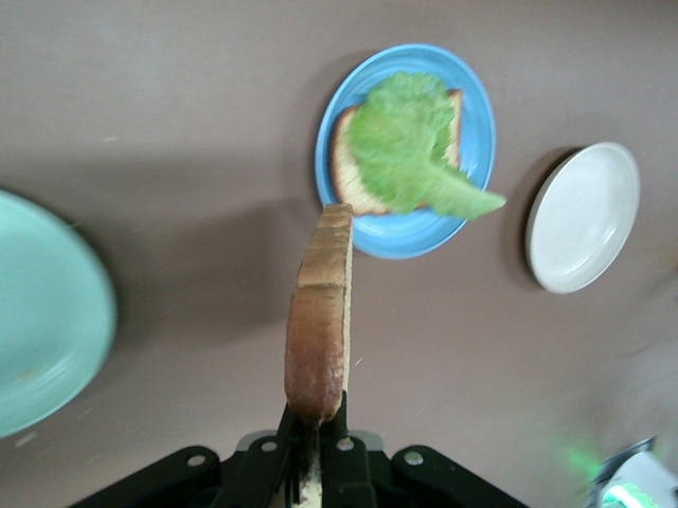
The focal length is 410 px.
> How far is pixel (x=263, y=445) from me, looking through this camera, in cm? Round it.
Depth: 12 cm.
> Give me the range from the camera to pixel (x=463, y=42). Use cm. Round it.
Maybe 40 cm.
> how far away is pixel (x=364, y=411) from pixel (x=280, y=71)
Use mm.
roughly 390 mm
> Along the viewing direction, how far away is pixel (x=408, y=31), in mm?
That's 376 mm.
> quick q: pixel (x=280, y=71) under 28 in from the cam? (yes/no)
Yes.
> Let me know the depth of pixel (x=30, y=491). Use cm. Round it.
The depth is 36 cm.
